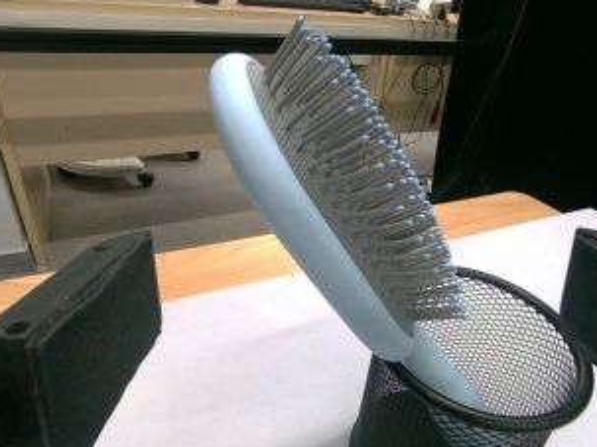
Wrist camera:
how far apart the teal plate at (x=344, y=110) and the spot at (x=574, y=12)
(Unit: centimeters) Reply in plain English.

I can't find the teal plate in this picture.

